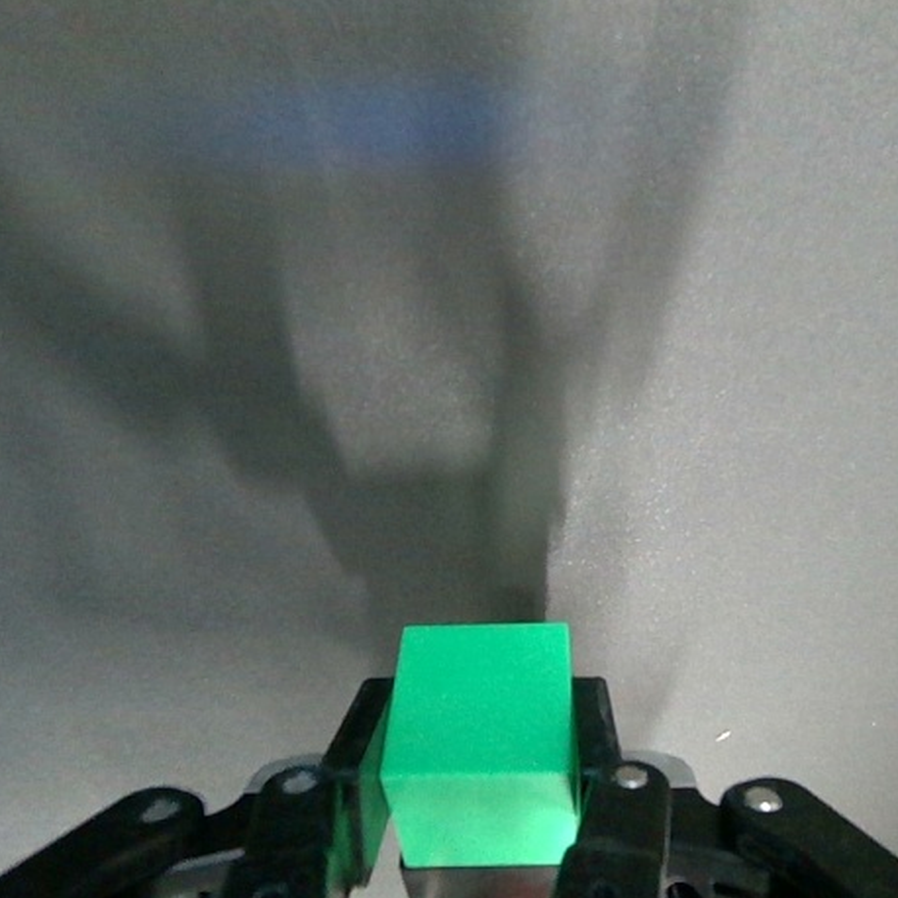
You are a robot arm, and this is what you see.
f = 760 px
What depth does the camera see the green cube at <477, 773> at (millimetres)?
129
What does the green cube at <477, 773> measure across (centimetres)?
3.3
